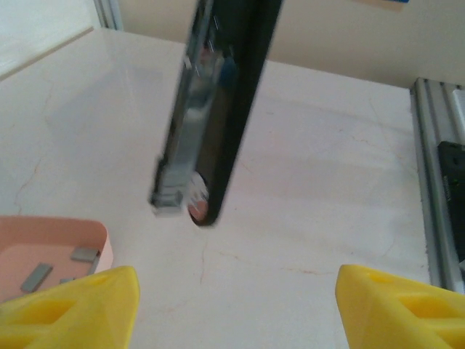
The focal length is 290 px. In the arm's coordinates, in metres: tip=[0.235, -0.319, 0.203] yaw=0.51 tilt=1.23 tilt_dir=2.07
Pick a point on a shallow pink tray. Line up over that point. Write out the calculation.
Shallow pink tray: at (31, 240)
Where the gripper would land: below the picture
Gap right in the picture ~ -0.211 m
Gap up in the picture ~ 0.117 m
Picture right, in the arm's axes = (cos(yaw), sin(yaw)) = (cos(0.51), sin(0.51)) = (0.873, 0.488)
Picture up, in the arm's axes = (-sin(yaw), cos(yaw)) = (-0.488, 0.873)
Move = gap right * picture right + gap up * picture up = -0.211 * (0.873, 0.488) + 0.117 * (-0.488, 0.873) = (-0.241, -0.001) m
New position = tip + move = (0.235, -0.319) + (-0.241, -0.001) = (-0.006, -0.320) m
Distance to move = sqrt((-0.241)**2 + (-0.001)**2) = 0.241 m
Lined up to begin with (within 0.02 m)? 0.241 >= 0.02, so no
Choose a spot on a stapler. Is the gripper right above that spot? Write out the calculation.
Stapler: at (231, 30)
Where the gripper would land: below the picture
Gap right in the picture ~ -0.004 m
Gap up in the picture ~ 0.096 m
Picture right, in the arm's axes = (cos(yaw), sin(yaw)) = (cos(0.51), sin(0.51)) = (0.873, 0.488)
Picture up, in the arm's axes = (-sin(yaw), cos(yaw)) = (-0.488, 0.873)
Move = gap right * picture right + gap up * picture up = -0.004 * (0.873, 0.488) + 0.096 * (-0.488, 0.873) = (-0.050, 0.082) m
New position = tip + move = (0.235, -0.319) + (-0.050, 0.082) = (0.185, -0.237) m
Distance to move = sqrt((-0.050)**2 + 0.082**2) = 0.096 m
Lined up (within 0.02 m)? 0.096 >= 0.02, so no
